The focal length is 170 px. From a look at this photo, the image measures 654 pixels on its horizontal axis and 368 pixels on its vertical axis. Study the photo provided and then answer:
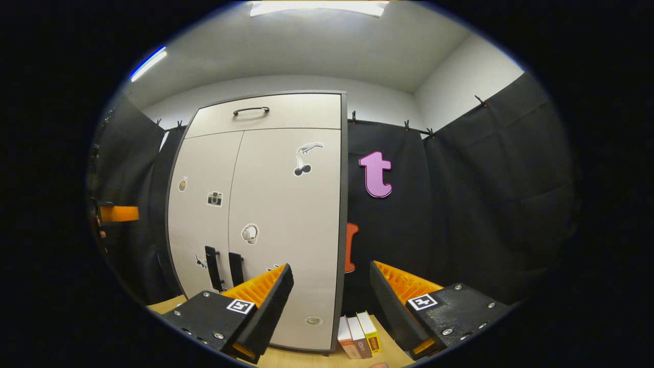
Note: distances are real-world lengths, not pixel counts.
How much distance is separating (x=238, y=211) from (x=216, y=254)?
5.67 inches

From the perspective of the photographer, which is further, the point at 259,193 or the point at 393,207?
the point at 393,207

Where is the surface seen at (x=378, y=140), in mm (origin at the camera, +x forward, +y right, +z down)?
(889, 298, -319)

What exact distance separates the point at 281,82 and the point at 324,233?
6.882 feet

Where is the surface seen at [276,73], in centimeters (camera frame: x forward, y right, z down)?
(156.3, -69.9, -174.1)

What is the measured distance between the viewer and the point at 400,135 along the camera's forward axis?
0.92m

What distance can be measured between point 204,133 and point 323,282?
0.57 metres

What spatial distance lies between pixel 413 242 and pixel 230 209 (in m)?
0.86

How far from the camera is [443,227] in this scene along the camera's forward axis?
0.71 meters

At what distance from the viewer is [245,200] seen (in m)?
0.33

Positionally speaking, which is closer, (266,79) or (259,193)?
(259,193)

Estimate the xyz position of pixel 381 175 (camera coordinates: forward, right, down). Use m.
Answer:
(0.834, 0.286, -0.079)

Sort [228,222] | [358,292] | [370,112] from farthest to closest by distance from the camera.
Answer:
[370,112] > [358,292] > [228,222]

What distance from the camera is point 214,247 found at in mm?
297

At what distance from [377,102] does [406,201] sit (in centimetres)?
137.7

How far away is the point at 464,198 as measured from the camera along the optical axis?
60.7 centimetres

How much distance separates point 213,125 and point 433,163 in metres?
1.13

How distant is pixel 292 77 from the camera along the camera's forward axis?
158.1 centimetres

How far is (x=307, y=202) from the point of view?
336mm

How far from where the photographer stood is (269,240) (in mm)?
314

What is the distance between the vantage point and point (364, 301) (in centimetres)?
67.1

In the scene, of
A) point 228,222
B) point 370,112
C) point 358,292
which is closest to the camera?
point 228,222

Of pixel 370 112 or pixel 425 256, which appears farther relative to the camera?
pixel 370 112
